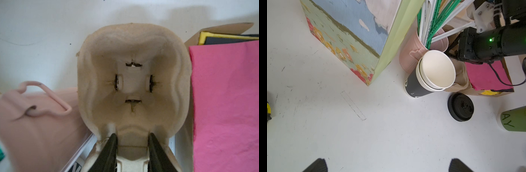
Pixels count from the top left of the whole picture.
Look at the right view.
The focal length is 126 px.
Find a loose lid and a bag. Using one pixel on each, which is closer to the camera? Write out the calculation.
Loose lid: pixel (461, 107), depth ≈ 39.8 cm
Bag: pixel (357, 21), depth ≈ 19.6 cm
Depths: 19.6 < 39.8
Closer to the camera: bag
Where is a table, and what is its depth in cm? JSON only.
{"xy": [365, 138], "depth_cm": 31.3}
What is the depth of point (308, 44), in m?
0.336
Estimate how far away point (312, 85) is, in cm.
31.1
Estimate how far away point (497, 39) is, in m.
0.250
